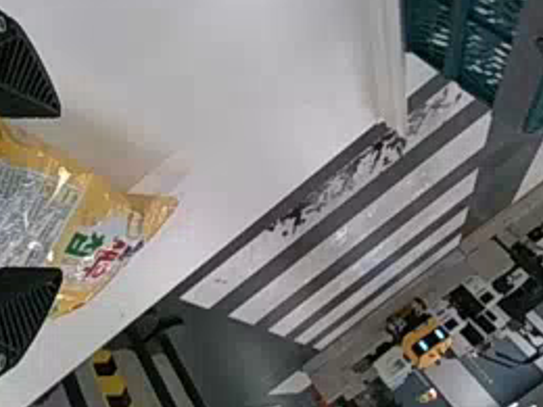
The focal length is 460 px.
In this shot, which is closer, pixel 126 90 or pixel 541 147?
pixel 126 90

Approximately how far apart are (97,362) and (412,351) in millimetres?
5200

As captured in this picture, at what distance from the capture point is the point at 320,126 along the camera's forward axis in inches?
21.13

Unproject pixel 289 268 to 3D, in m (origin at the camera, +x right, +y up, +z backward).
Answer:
(0.108, -0.438, -3.144)

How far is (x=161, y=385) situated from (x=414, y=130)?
192.7 centimetres

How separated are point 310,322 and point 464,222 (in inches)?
81.66

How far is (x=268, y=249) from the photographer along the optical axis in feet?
8.855

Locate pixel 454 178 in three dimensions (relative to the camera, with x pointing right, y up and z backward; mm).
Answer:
(1428, 203, -3815)

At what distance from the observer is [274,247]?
273.6cm

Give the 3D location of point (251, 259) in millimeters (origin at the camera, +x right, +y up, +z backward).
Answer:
(-125, -328, -2671)

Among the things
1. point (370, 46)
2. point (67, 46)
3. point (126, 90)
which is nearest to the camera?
point (67, 46)

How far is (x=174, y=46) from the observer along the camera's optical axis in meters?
0.331

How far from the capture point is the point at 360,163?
8.433 feet

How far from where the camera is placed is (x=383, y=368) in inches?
338.44

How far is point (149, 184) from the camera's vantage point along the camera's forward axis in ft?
1.411

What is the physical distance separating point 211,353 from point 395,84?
338.5cm

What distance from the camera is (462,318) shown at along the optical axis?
27.675 ft

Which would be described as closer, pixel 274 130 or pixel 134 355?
pixel 274 130

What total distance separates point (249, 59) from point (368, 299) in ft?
17.344

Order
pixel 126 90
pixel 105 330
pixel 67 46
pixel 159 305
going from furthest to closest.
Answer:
pixel 159 305 > pixel 105 330 > pixel 126 90 > pixel 67 46

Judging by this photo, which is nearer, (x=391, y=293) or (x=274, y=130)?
(x=274, y=130)

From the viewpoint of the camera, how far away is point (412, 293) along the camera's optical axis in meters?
6.678

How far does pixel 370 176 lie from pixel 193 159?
2.432 metres
